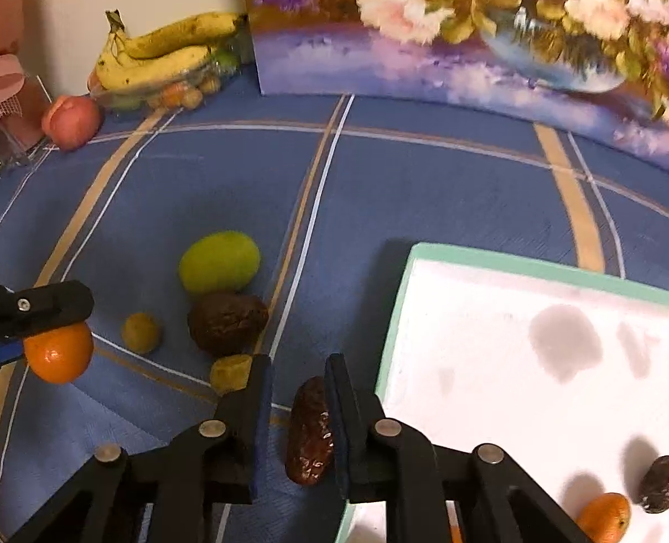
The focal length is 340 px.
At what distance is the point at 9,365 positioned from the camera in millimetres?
181

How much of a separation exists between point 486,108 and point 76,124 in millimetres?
476

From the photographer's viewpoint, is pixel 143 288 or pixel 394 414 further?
pixel 143 288

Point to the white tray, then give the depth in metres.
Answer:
(507, 278), 0.183 metres

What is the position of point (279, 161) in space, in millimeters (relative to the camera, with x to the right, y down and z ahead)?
(-44, -90, 264)

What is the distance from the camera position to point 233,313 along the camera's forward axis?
0.17 m

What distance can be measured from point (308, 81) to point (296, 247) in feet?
0.66

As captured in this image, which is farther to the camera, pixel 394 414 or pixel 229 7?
pixel 229 7

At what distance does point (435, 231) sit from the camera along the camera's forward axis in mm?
217

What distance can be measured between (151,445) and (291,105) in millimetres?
318

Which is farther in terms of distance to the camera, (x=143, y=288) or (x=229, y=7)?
(x=229, y=7)

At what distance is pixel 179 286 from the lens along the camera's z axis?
0.21 m

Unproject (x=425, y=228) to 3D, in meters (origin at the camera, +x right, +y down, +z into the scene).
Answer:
(0.061, -0.029, 0.219)

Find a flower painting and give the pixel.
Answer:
[479, 8]

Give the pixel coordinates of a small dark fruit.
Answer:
(662,483)

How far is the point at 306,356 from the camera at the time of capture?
18.4 centimetres

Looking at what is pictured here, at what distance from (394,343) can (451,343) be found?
3.9 centimetres

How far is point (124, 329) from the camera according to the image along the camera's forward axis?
0.579ft

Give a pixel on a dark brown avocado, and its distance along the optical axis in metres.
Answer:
(308, 431), 0.140 metres

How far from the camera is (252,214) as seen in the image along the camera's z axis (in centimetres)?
23.6

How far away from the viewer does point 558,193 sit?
22.7 cm
